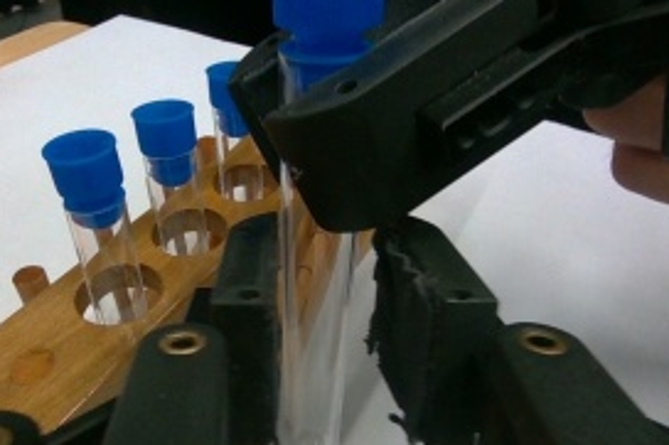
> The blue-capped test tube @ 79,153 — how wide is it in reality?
It's about 14 mm across.
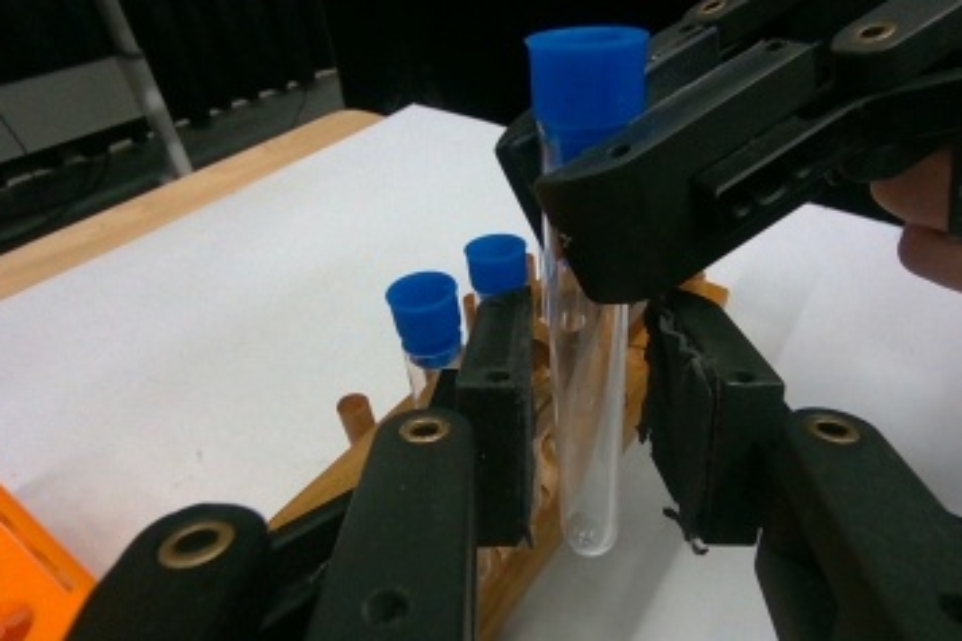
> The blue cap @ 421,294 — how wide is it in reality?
It's about 14 mm across.
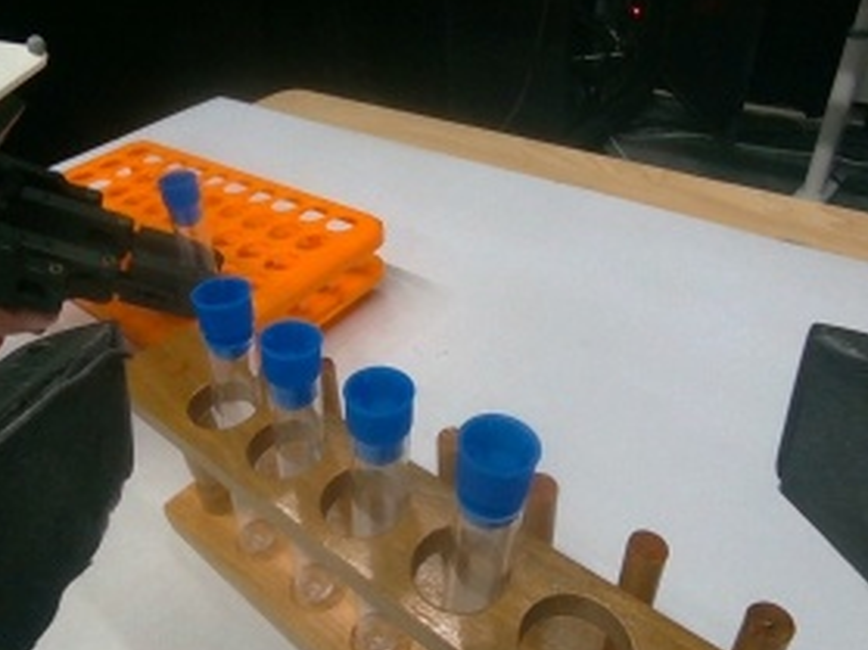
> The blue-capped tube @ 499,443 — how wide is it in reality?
It's about 13 mm across.
